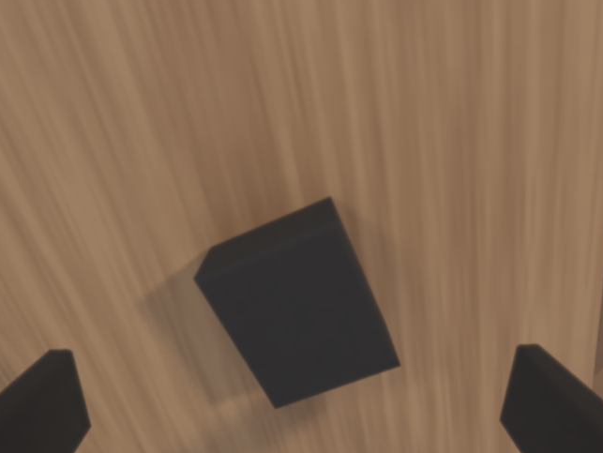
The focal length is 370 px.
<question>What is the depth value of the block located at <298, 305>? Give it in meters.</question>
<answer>0.102</answer>
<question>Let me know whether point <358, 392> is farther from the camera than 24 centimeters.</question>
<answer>No.</answer>
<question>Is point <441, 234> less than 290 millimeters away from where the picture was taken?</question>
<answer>Yes.</answer>
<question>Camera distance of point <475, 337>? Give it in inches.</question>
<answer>5.3</answer>
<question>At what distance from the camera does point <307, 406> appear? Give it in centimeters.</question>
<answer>14.6</answer>
